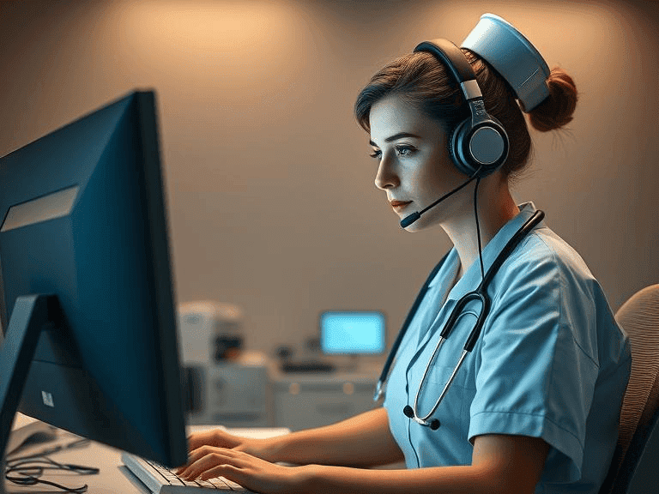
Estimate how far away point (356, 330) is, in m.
4.02
